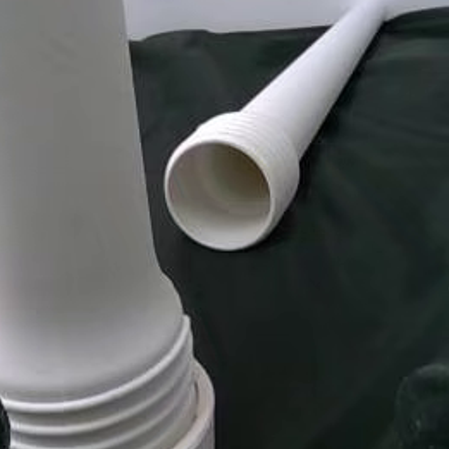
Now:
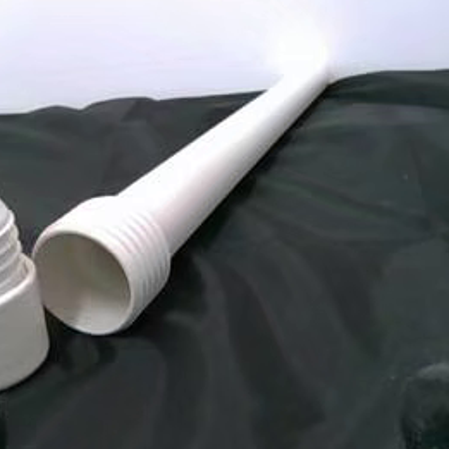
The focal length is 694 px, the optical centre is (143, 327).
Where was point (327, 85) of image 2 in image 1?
[384, 21]
